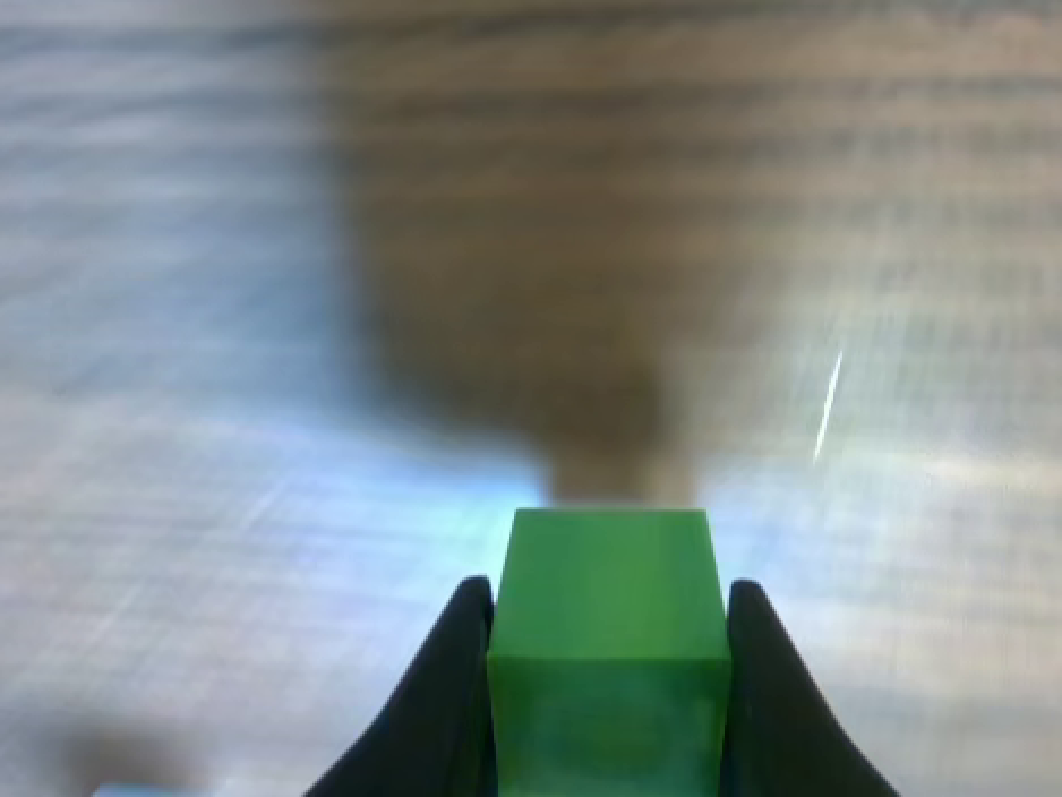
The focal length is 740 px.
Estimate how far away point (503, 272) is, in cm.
10.1
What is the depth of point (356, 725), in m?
0.06
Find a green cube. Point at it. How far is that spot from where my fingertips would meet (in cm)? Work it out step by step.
Where the fingertips would meet: pixel (611, 617), depth ≈ 9.8 cm
Green cube: pixel (610, 662), depth ≈ 7.8 cm
Forward = object depth − fingertip depth = 7.8 − 9.8 = -2.0 cm
Right of the fingertips ≈ 0.0 cm
Down from the fingertips ≈ -0.1 cm
Distance = √(forward² + right² + down²) = √((-2.0)² + 0.0² + (-0.1)²) = 2.0 cm
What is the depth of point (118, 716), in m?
0.14
